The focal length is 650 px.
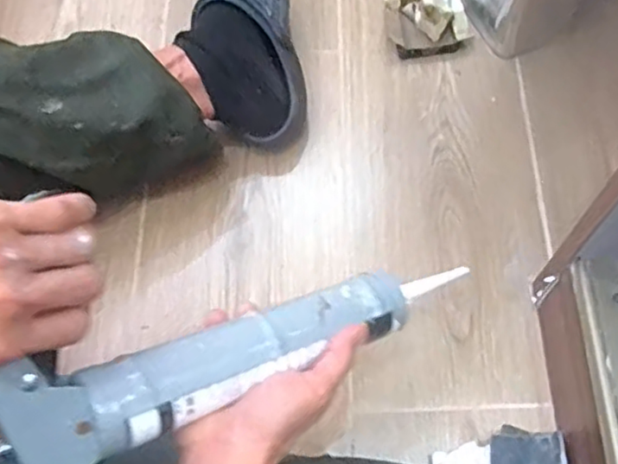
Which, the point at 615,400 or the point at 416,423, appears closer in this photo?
the point at 615,400

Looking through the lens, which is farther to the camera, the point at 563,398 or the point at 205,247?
the point at 205,247

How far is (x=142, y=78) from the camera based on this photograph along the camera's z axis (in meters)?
0.58

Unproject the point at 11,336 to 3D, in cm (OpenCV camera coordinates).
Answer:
(-13.9, 4.9, 31.6)

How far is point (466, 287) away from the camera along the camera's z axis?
60.9cm

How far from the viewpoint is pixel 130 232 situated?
2.144 ft

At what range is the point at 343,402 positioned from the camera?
574mm

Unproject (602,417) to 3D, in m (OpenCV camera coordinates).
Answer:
(0.218, 0.138, 0.463)

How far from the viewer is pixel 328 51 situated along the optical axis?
742mm

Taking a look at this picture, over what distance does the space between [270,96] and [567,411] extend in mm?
403

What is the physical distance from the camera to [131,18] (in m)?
0.78

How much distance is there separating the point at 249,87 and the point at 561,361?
391 mm

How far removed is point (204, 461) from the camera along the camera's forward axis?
1.287 ft

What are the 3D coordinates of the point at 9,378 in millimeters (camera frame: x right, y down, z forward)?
(-153, 76, 346)

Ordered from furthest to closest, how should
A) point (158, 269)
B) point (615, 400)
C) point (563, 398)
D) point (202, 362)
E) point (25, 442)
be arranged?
1. point (158, 269)
2. point (563, 398)
3. point (615, 400)
4. point (202, 362)
5. point (25, 442)

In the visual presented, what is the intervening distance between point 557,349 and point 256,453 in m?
0.32

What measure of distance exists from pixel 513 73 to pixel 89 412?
57.0 centimetres

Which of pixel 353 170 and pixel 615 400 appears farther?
pixel 353 170

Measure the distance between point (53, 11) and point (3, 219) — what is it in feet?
1.82

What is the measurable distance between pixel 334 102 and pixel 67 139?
0.946 feet

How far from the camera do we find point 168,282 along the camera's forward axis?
0.63 meters

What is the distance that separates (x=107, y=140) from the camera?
22.11 inches

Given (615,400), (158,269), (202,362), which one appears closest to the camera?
(202,362)
